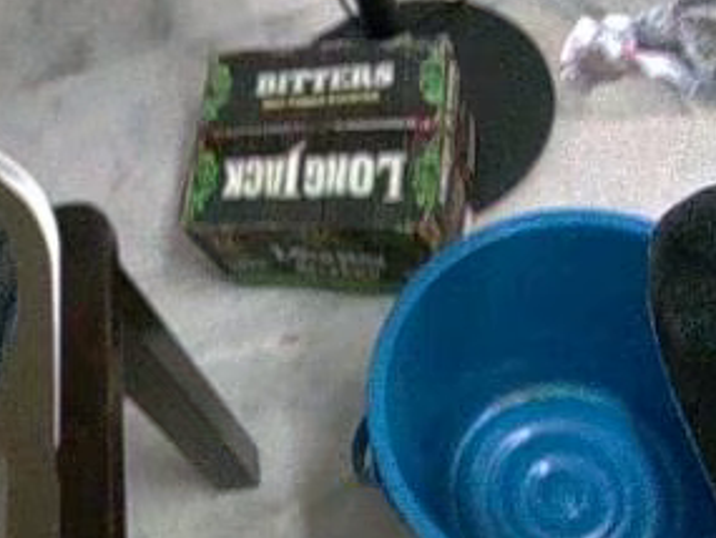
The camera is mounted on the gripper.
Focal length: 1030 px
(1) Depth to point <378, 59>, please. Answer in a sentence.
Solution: The range from the camera to point <378, 59> is 88.6 cm.
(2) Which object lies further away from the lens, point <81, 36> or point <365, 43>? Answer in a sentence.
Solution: Of point <81, 36> and point <365, 43>, the more remote from the camera is point <81, 36>.
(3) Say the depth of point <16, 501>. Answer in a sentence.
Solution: From the lens, point <16, 501> is about 34.0 cm away.
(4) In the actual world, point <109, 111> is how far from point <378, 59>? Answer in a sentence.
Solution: Point <109, 111> and point <378, 59> are 35.0 cm apart.
